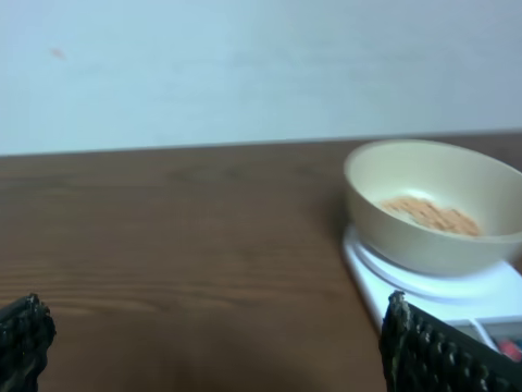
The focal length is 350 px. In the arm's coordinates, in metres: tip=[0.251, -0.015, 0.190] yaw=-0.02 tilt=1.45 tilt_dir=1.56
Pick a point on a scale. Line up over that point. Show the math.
Scale: pixel (488, 303)
Where the gripper would land: below the image
Offset right in the image ≈ 0.234 m
Offset up in the image ≈ 0.149 m
Image right, in the arm's axes = (cos(yaw), sin(yaw)) = (cos(-0.02), sin(-0.02)) = (1.000, -0.020)
Image up, in the arm's axes = (-sin(yaw), cos(yaw)) = (0.020, 1.000)
Move = offset right × image right + offset up × image up = 0.234 × (1.000, -0.020) + 0.149 × (0.020, 1.000) = (0.237, 0.144) m
New position = tip + move = (0.251, -0.015) + (0.237, 0.144) = (0.488, 0.129) m
Length of the move = √(0.237² + 0.144²) = 0.277 m
Lined up before moving (within 0.02 m)? 0.277 ≥ 0.02, so no
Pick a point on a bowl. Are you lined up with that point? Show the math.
Bowl: pixel (435, 172)
Where the gripper would land: below the image
Offset right in the image ≈ 0.234 m
Offset up in the image ≈ 0.280 m
Image right, in the arm's axes = (cos(yaw), sin(yaw)) = (cos(-0.02), sin(-0.02)) = (1.000, -0.020)
Image up, in the arm's axes = (-sin(yaw), cos(yaw)) = (0.020, 1.000)
Move = offset right × image right + offset up × image up = 0.234 × (1.000, -0.020) + 0.280 × (0.020, 1.000) = (0.240, 0.275) m
New position = tip + move = (0.251, -0.015) + (0.240, 0.275) = (0.491, 0.260) m
Length of the move = √(0.240² + 0.275²) = 0.365 m
Lined up (within 0.02 m)? 0.365 ≥ 0.02, so no
